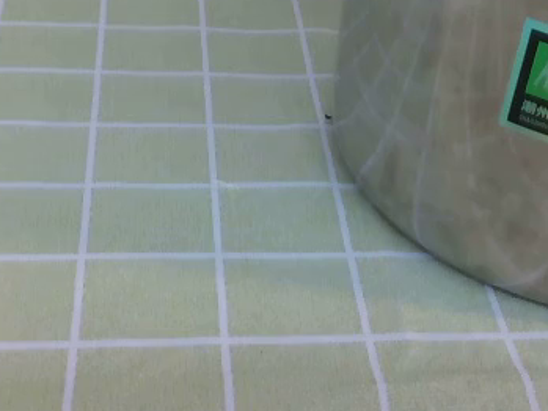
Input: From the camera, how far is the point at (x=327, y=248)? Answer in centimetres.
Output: The depth is 37.5 centimetres.
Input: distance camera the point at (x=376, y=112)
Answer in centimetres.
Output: Depth: 36.3 centimetres.
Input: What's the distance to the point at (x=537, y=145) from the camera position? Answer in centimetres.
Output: That's 30.8 centimetres.
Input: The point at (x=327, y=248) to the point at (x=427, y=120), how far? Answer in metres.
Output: Somewhere around 0.070 metres.
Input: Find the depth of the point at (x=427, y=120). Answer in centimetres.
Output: 33.5 centimetres or so.
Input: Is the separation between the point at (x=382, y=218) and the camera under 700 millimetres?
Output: yes
